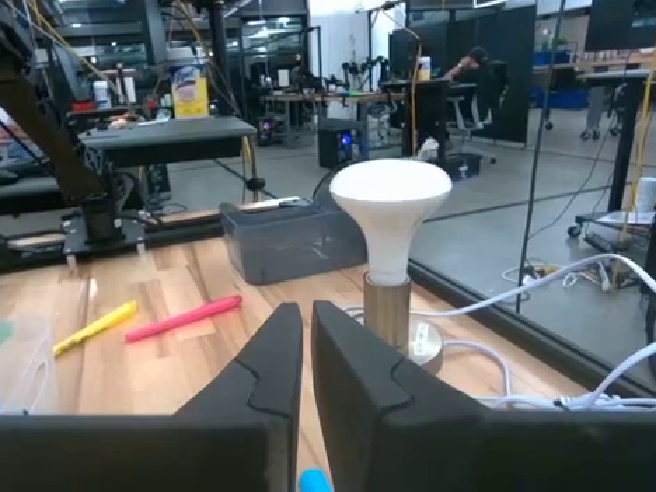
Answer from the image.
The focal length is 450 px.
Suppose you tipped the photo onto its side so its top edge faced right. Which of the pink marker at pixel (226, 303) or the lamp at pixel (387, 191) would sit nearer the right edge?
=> the lamp
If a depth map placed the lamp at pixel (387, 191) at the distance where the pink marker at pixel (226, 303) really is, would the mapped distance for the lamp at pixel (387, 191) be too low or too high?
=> too high
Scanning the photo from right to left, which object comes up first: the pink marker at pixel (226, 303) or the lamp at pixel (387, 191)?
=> the lamp
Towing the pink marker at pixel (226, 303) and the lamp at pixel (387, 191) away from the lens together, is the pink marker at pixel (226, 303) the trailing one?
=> no
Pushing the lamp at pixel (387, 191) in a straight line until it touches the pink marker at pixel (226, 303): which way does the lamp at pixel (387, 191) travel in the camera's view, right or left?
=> left
